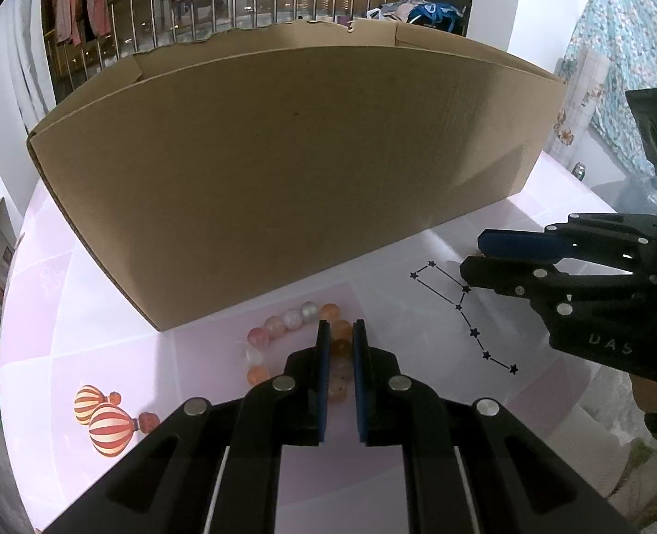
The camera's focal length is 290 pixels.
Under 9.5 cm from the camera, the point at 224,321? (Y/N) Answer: N
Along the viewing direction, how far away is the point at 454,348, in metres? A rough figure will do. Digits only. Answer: 0.13
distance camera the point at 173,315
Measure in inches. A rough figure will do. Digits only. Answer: 5
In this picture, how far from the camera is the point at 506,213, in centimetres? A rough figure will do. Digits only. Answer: 20
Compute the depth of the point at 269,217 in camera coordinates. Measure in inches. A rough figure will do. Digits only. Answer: 4
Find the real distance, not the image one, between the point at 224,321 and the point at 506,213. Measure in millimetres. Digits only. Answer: 221
